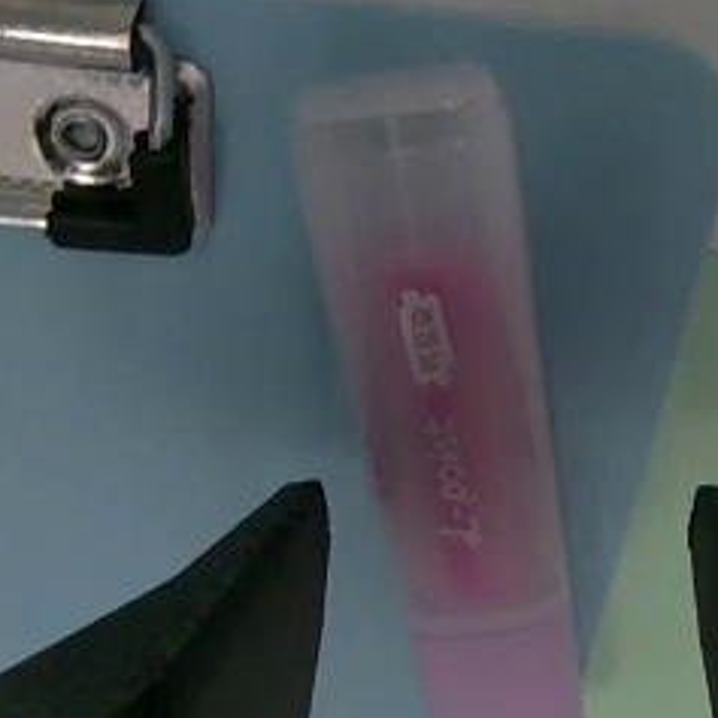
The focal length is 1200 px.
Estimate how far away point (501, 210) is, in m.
0.132
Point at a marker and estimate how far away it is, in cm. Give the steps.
Location: (446, 495)
Opposite edges: (369, 450), (549, 426)
Apparent size = sqrt((549 - 369)**2 + (450 - 426)**2) = 182 px
Physical size ~ 2.2 cm
Distance = focal length * physical size / apparent size = 1200 * 2.2 / 182 = 14.5 cm
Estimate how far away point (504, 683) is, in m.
0.164
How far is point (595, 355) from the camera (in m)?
0.156
